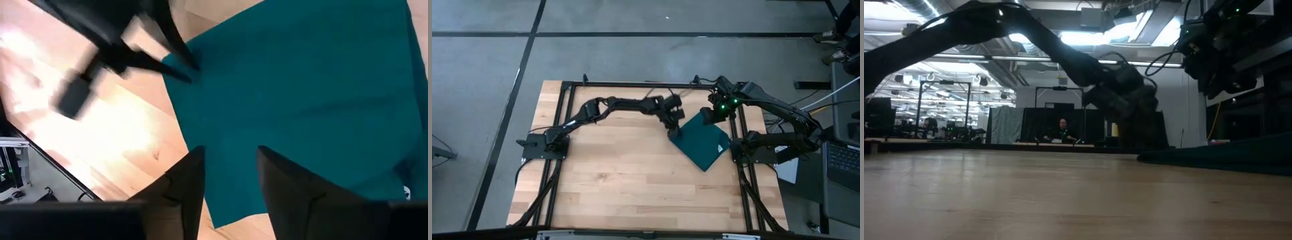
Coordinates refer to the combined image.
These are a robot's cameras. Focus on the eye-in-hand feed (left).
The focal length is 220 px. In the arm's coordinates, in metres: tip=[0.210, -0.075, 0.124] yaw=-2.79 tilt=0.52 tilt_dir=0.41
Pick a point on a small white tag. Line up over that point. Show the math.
Small white tag: pixel (406, 192)
Going straight down, the gripper lands at: (289, 93)
Error right in the picture ≈ 0.116 m
Error up in the picture ≈ -0.080 m
Picture right, in the arm's axes = (cos(yaw), sin(yaw)) = (cos(-2.79), sin(-2.79)) = (-0.939, -0.344)
Picture up, in the arm's axes = (-sin(yaw), cos(yaw)) = (0.344, -0.939)
Move = error right × picture right + error up × picture up = 0.116 × (-0.939, -0.344) + (-0.080) × (0.344, -0.939) = (-0.136, 0.035) m
Goal = tip + move = (0.210, -0.075) + (-0.136, 0.035) = (0.074, -0.040) m
Distance to move = √((-0.136)² + 0.035²) = 0.140 m
Lined up before moving (within 0.02 m)? 0.140 ≥ 0.02, so no
